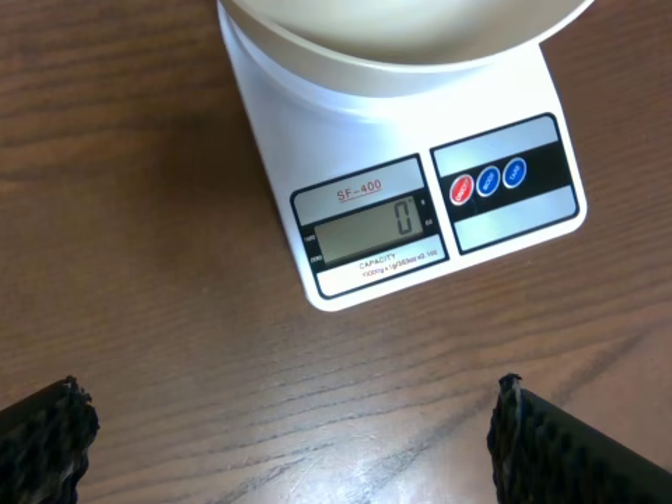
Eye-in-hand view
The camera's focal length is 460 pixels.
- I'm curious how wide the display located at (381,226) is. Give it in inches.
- 0.8 inches.
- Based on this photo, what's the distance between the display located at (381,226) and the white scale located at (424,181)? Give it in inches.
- 1.2 inches.
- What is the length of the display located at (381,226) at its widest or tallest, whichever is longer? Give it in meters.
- 0.051 meters.
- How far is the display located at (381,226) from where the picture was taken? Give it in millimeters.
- 223 millimeters.
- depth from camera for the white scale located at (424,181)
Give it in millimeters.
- 224 millimeters.
